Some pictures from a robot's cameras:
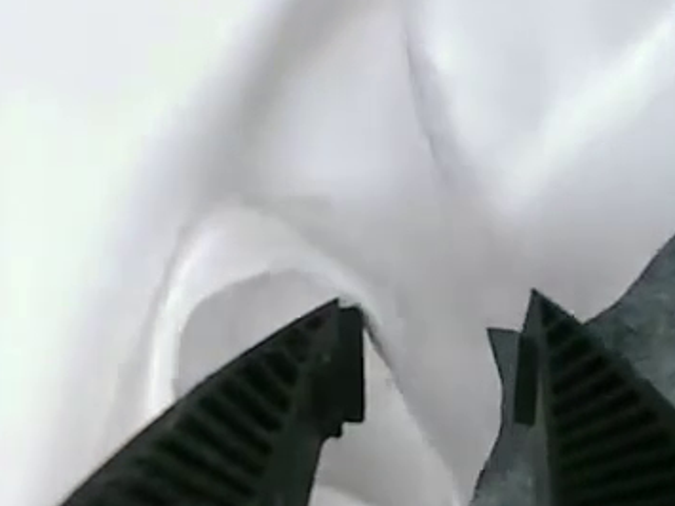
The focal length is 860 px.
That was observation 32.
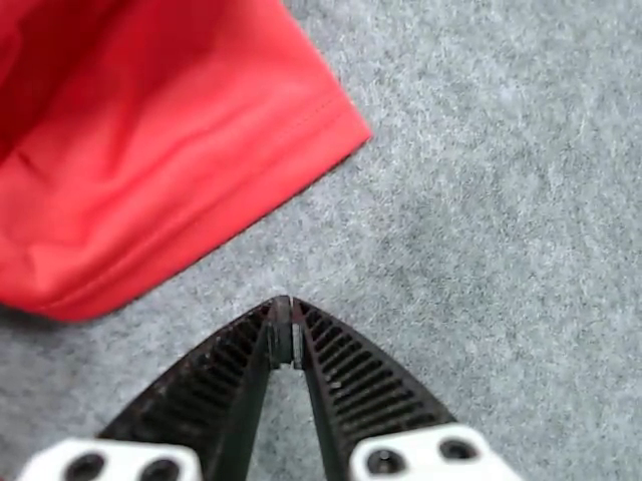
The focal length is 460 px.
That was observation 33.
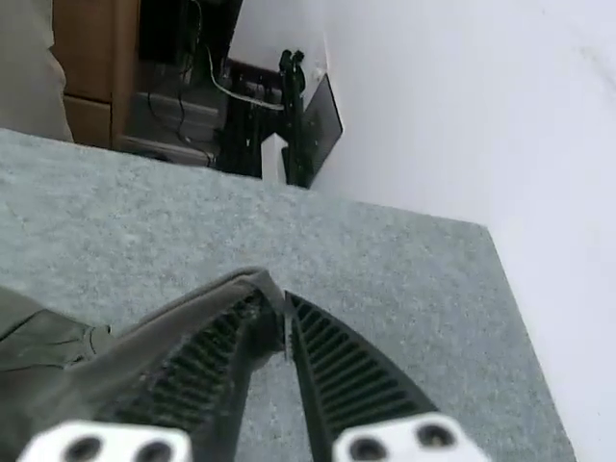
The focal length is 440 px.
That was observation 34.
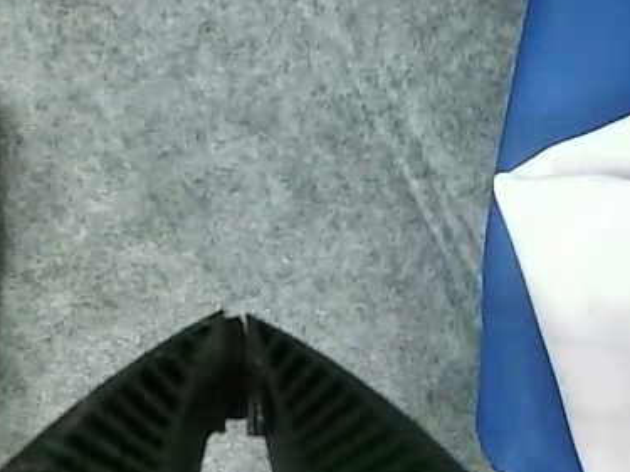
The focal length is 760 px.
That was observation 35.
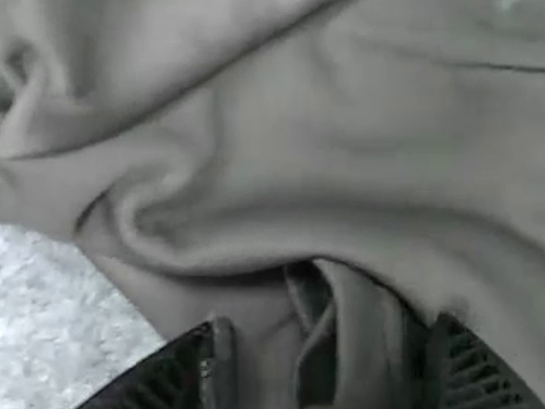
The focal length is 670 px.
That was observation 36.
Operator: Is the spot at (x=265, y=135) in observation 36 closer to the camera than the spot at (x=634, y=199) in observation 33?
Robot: Yes.
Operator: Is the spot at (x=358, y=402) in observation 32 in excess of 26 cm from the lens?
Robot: No.
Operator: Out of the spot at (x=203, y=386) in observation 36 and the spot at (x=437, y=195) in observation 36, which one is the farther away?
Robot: The spot at (x=437, y=195) in observation 36.
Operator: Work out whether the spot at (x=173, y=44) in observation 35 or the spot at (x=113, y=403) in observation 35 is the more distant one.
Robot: The spot at (x=173, y=44) in observation 35.
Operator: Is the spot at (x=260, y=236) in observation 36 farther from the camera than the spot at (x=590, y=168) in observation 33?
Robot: No.
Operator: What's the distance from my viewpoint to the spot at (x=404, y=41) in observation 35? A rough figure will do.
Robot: Approximately 20 cm.
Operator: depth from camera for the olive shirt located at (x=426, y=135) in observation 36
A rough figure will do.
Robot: Approximately 14 cm.
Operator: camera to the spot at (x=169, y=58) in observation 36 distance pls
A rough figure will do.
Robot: Approximately 12 cm.
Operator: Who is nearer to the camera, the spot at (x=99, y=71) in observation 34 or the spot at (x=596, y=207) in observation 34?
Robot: The spot at (x=596, y=207) in observation 34.
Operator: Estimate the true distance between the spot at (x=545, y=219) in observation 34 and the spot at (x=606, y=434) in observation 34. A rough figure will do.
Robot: Approximately 23 cm.
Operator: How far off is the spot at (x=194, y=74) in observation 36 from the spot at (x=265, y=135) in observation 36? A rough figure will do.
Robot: Approximately 2 cm.
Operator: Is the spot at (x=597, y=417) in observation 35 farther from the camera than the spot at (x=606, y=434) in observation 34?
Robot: No.
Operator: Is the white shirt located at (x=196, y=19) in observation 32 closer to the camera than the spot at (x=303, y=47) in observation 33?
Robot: Yes.
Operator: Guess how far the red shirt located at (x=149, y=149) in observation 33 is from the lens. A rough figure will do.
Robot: Approximately 14 cm.
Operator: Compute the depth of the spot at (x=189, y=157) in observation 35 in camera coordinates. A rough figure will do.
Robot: Approximately 21 cm.
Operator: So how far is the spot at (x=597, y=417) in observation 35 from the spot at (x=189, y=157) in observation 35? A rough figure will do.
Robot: Approximately 12 cm.
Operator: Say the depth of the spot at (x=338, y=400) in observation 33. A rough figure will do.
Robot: Approximately 9 cm.
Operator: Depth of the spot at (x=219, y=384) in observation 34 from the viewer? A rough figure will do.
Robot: Approximately 9 cm.
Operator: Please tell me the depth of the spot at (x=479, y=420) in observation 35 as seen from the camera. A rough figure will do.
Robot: Approximately 20 cm.
